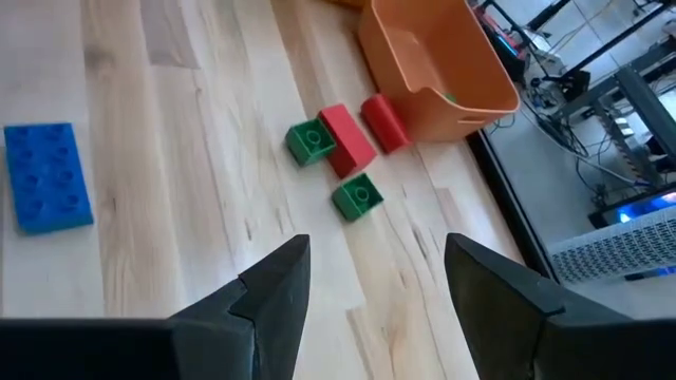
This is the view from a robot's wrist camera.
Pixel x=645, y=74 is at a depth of 235.7 centimetres.
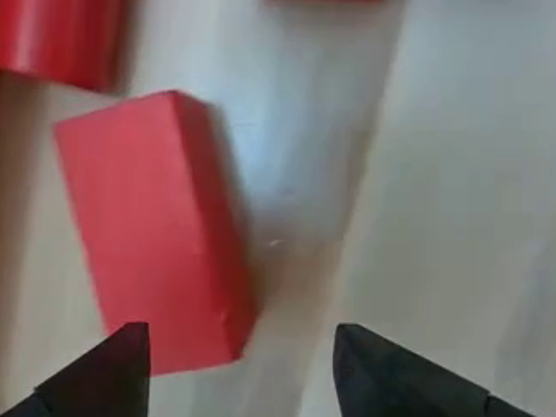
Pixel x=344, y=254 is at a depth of 14.7 centimetres.
